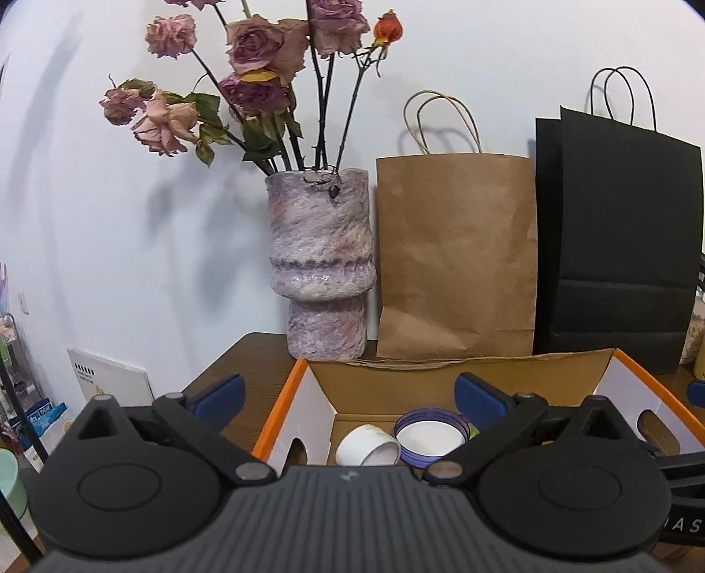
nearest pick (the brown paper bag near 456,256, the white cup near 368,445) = the white cup
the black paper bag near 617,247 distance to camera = 29.0 centimetres
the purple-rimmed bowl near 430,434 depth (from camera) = 27.4 centimetres
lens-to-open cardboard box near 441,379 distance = 29.0 centimetres
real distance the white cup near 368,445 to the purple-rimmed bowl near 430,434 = 8.4 centimetres
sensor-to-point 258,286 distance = 53.4 centimetres
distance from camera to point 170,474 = 5.1 centimetres
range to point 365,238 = 38.4 centimetres
